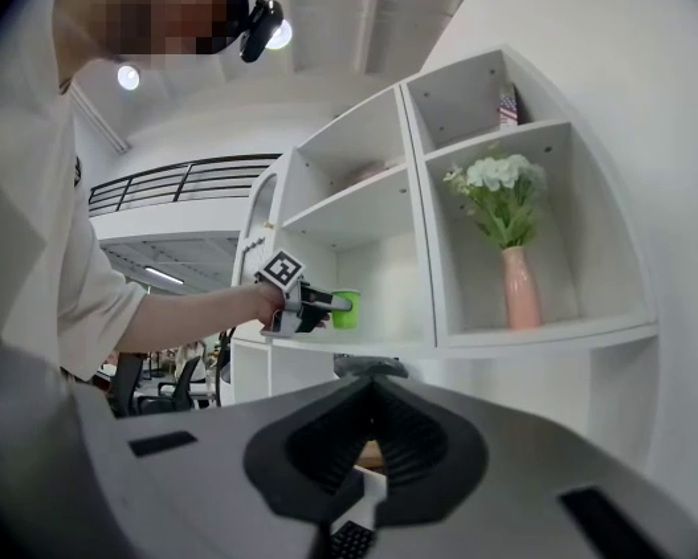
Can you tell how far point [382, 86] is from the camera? About 268.2 centimetres
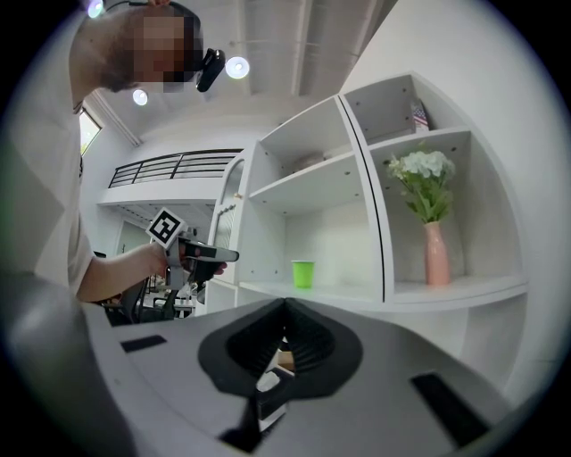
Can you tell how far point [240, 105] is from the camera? About 284.0 centimetres
